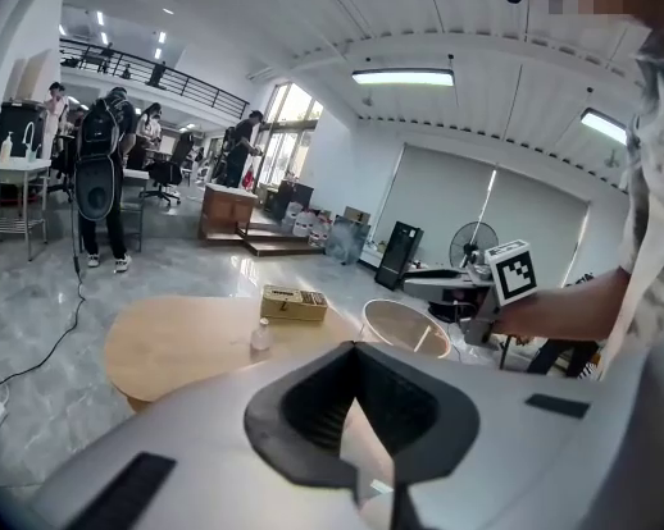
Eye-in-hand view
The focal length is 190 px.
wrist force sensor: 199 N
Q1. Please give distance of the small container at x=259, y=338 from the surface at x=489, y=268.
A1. 0.73 m.

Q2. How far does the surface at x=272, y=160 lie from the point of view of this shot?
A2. 5.86 m.

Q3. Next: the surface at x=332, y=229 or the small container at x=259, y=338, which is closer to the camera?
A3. The small container at x=259, y=338.

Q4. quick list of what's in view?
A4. A wooden table with a box and a small whitish bottle-like item on it, a round bin-like container, a fan, a black-and-white marker, office chairs, several people and ceiling lights.

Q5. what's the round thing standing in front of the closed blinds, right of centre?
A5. a fan

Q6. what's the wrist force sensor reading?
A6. 199 N

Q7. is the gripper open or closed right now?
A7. open

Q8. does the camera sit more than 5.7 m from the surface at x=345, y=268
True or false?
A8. False.

